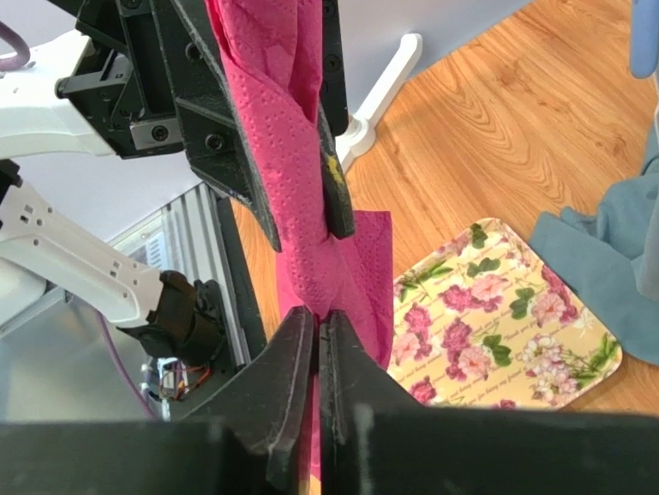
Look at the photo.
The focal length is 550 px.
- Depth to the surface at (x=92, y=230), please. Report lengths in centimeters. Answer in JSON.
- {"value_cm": 94.9}
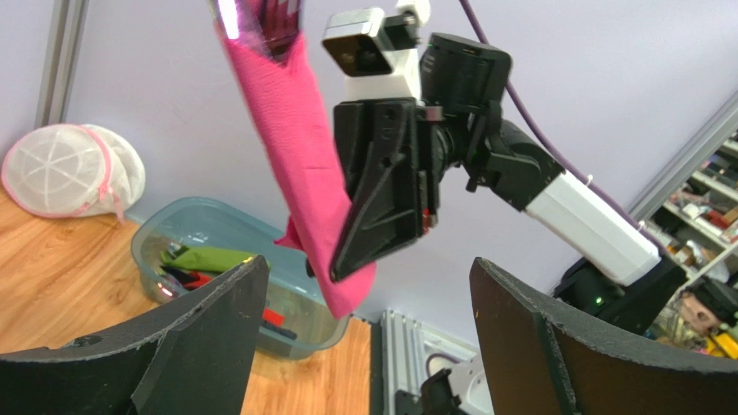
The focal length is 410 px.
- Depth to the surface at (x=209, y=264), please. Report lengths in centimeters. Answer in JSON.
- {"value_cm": 71.4}
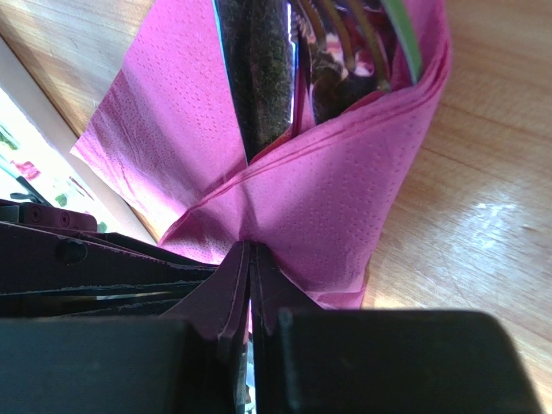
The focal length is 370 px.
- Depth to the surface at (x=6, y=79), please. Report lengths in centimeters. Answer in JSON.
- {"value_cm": 16.5}
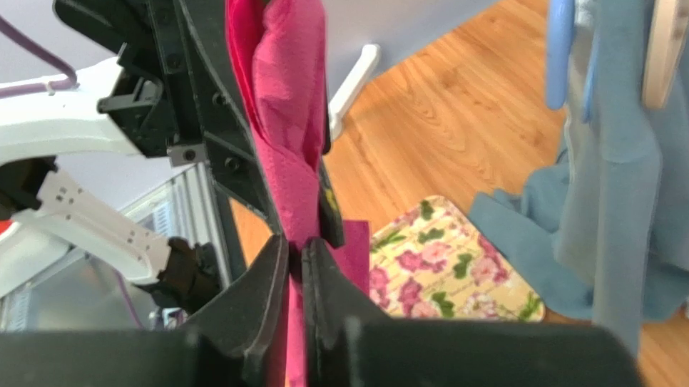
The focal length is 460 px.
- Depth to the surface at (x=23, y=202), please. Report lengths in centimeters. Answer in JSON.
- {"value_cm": 42.6}
